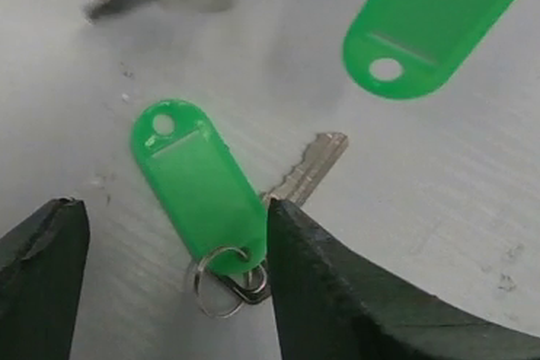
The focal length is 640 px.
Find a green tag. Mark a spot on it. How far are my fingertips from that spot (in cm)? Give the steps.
Where the fingertips would meet: at (173, 213), depth ≈ 14.9 cm
Green tag: at (195, 177), depth ≈ 15.3 cm
Ahead = object depth - fingertip depth = 15.3 - 14.9 = 0.4 cm
Right of the fingertips ≈ 0.5 cm
Down from the fingertips ≈ -0.8 cm
Straight-line distance = √(ahead² + right² + down²) = √(0.4² + 0.5² + (-0.8)²) = 1.0 cm
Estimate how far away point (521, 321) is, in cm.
16.1
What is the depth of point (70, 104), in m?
0.160
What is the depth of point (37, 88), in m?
0.160
